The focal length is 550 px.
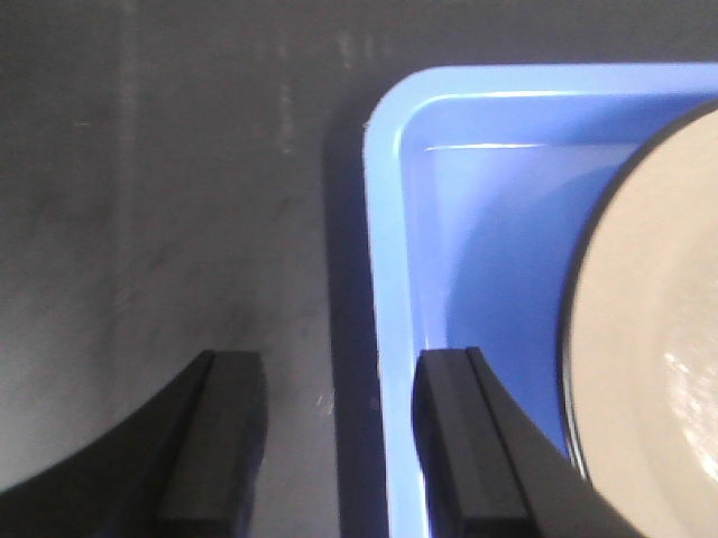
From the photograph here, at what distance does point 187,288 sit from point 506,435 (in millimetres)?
175

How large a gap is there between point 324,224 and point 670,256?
0.137m

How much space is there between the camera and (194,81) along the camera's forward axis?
0.833 feet

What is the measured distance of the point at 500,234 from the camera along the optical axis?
9.89 inches

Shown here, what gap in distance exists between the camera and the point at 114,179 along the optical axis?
0.242 m

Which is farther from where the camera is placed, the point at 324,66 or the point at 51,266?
the point at 324,66

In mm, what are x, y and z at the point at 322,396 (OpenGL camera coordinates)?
(-10, -63, -234)

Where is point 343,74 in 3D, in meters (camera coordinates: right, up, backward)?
(-0.001, 0.081, -0.260)

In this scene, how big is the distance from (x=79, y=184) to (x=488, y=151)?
0.596 feet

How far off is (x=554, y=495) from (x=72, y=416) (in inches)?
8.08

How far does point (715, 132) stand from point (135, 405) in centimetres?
24.8

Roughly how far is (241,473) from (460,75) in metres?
0.185

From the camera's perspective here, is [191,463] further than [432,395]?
No

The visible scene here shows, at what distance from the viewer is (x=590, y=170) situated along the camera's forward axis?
25.9cm

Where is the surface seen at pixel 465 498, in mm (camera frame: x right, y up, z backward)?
(16, -35, -77)

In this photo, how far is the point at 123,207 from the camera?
9.46 inches

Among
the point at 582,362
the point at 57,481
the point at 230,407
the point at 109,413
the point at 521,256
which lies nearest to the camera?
the point at 57,481

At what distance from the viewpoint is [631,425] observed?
0.191 m

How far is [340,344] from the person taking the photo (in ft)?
0.783

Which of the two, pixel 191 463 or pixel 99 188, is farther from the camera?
pixel 99 188

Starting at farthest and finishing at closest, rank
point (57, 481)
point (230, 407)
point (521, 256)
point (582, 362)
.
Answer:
point (521, 256) > point (582, 362) > point (230, 407) > point (57, 481)

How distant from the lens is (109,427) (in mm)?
225

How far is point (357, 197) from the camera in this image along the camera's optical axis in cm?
25.0
